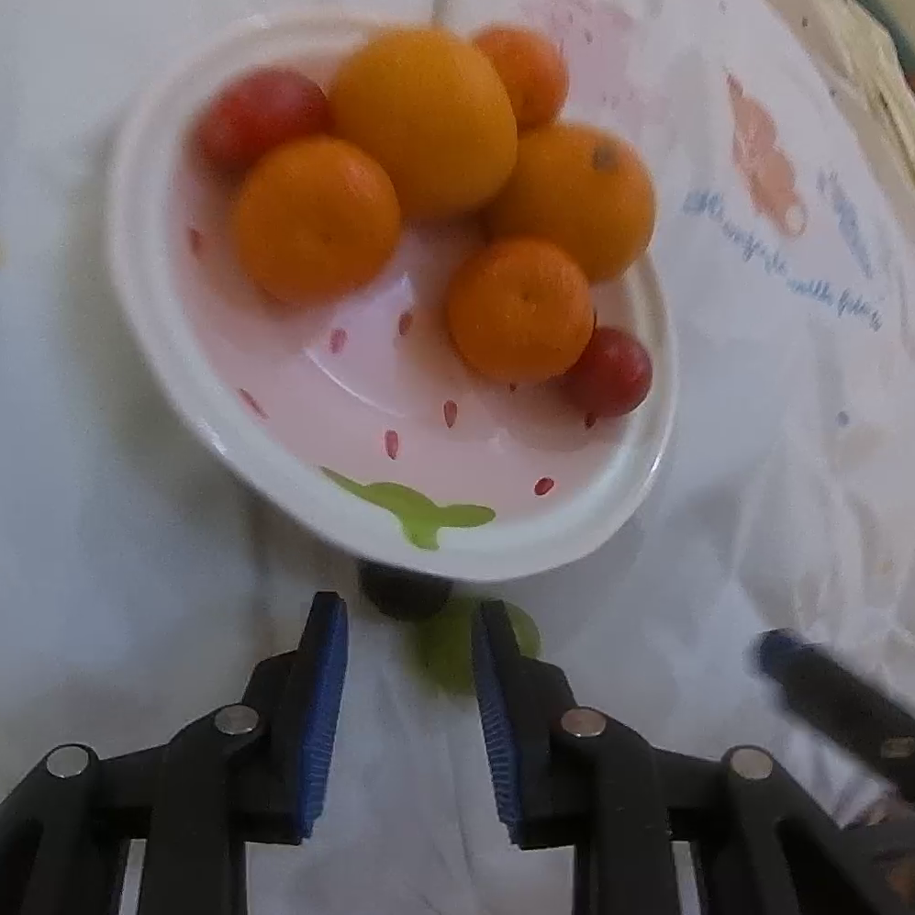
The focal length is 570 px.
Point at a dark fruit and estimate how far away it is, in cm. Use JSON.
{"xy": [403, 594], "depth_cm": 14.9}
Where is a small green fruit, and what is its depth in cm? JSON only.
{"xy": [450, 649], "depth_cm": 15.1}
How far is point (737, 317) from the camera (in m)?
0.246
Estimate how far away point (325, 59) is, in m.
0.149
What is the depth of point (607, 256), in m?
0.170
